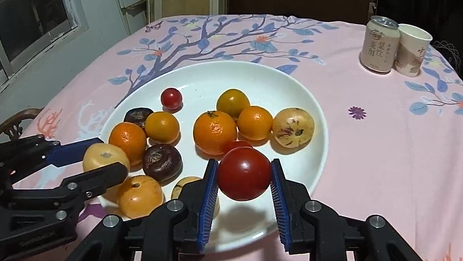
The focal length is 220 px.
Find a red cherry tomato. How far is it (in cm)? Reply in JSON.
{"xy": [244, 170], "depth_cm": 10.7}
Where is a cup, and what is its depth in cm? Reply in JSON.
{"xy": [414, 39], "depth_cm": 26.8}
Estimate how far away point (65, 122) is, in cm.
27.6
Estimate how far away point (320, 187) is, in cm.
19.2
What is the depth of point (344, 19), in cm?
105.2
